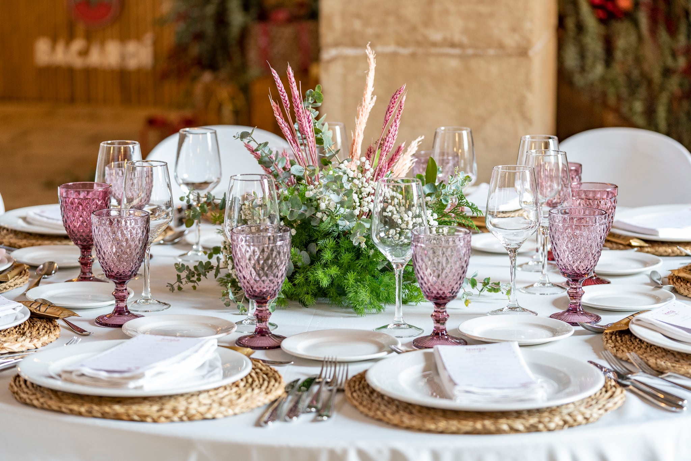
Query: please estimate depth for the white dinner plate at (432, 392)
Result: 5.0 feet from the camera.
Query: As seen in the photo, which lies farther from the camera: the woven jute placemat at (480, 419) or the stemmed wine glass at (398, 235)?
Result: My answer is the stemmed wine glass.
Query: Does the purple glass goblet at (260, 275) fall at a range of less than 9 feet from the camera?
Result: yes
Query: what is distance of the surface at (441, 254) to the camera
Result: Its depth is about 5.5 feet.
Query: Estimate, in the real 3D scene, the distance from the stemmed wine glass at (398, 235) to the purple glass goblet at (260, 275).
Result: Roughly 0.7 feet in a straight line.
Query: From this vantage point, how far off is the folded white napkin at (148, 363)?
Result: Roughly 5.0 feet.
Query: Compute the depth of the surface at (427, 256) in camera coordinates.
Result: Looks like 5.5 feet.
